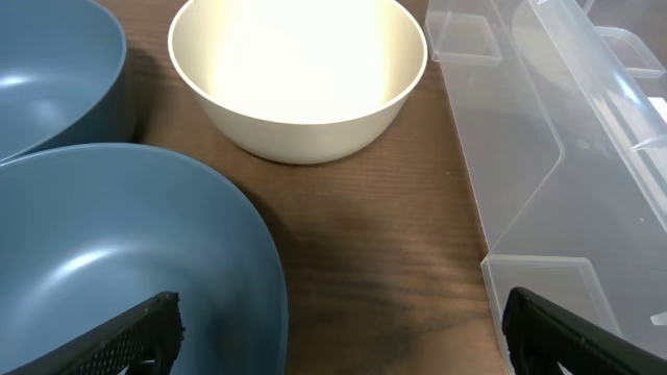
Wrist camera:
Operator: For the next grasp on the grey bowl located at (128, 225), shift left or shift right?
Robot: From what I can see, left.
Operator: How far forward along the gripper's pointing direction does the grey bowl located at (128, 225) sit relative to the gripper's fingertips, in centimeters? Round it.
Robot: 9 cm more.
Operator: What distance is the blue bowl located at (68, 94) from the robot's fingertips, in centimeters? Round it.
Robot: Approximately 28 cm.
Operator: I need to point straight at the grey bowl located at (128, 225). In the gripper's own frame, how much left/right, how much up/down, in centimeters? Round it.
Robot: It's 12 cm left and 3 cm down in the gripper's frame.
